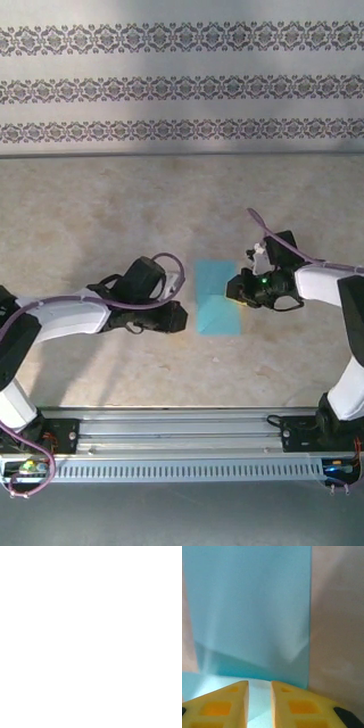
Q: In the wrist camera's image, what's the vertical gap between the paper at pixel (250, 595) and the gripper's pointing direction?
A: up: 4.5 cm
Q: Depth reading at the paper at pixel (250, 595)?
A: 9.5 cm
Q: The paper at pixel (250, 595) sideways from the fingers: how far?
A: left: 0.5 cm
